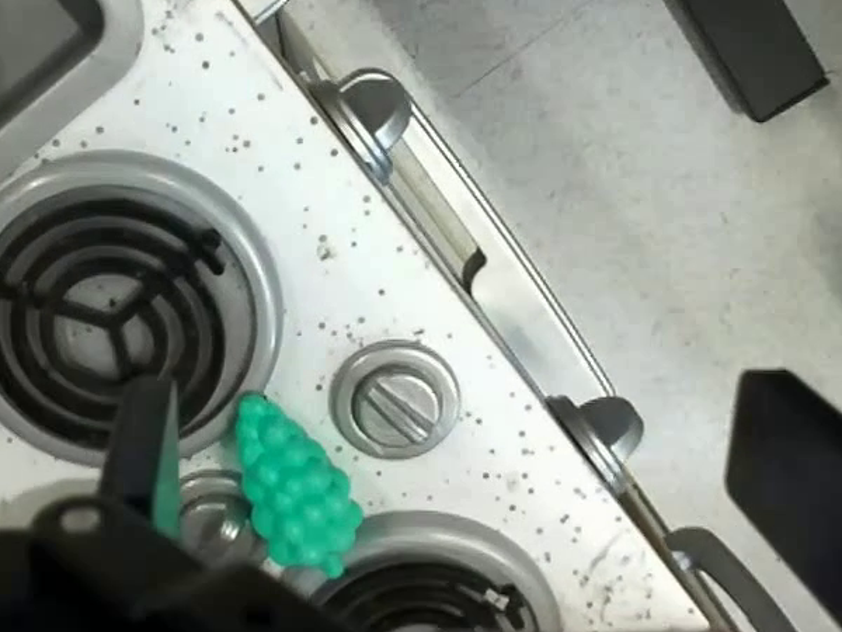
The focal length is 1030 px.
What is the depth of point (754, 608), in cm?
52.3
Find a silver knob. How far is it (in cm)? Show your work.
Location: (396, 393)
Opposite edges: (331, 400), (459, 400)
Size in the image = 459 - 331 = 128 px
Actual size ~ 5.2 cm
Distance from the camera = focal length * actual size / size in the image = 1030 * 5.2 / 128 = 41.8 cm
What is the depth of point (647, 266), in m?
1.05
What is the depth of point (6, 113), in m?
0.42
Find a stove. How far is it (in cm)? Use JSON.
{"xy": [115, 285], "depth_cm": 40.3}
